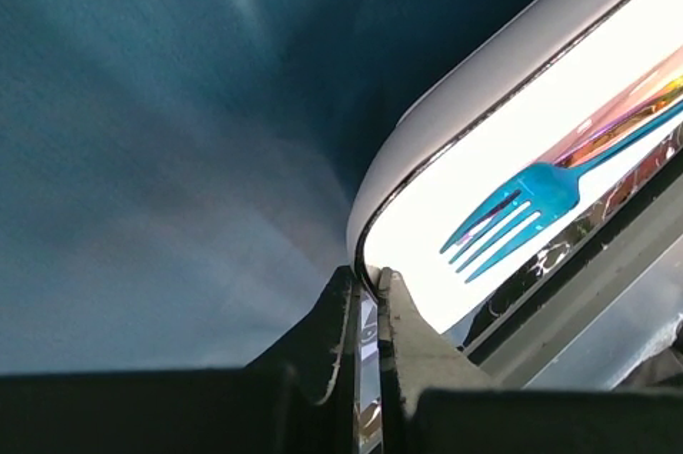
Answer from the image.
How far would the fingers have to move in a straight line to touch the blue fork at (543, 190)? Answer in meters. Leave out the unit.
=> 0.09
